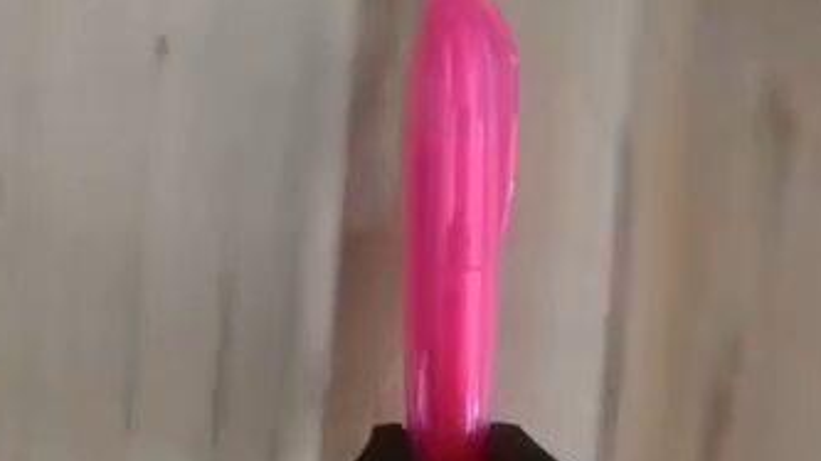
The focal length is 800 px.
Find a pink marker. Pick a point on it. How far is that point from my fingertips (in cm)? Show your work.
Where the fingertips would meet: pixel (454, 454), depth ≈ 10.9 cm
Pink marker: pixel (464, 65), depth ≈ 9.3 cm
Forward = object depth − fingertip depth = 9.3 − 10.9 = -1.6 cm
Right of the fingertips ≈ 0.0 cm
Down from the fingertips ≈ -4.8 cm
Distance = √(forward² + right² + down²) = √((-1.6)² + 0.0² + (-4.8)²) = 5.1 cm
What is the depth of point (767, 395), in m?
0.127
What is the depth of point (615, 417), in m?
0.128
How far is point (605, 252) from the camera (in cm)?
12.7
